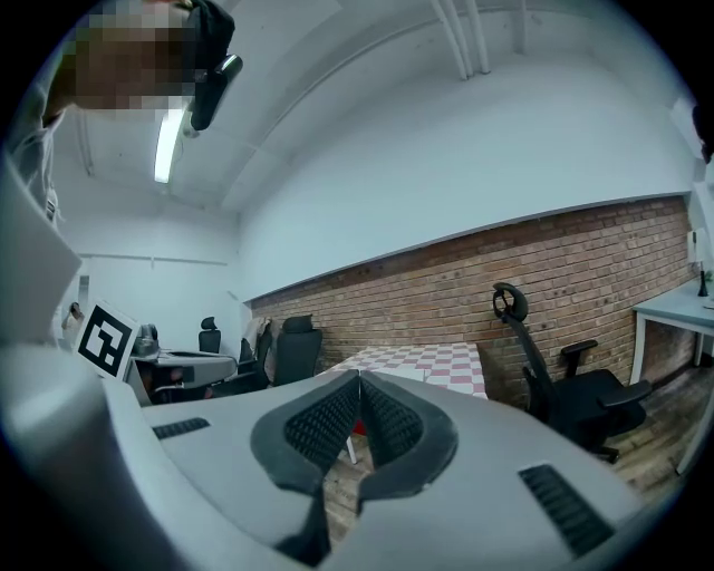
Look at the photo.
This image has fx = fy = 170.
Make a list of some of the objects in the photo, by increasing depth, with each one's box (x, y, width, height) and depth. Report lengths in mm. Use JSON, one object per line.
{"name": "red checkered tablecloth", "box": [330, 342, 156, 56], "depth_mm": 668}
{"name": "black office chair", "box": [211, 323, 62, 75], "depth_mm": 1278}
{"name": "black office chair", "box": [273, 316, 49, 70], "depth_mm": 1406}
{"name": "black office chair", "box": [199, 317, 22, 37], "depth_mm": 1842}

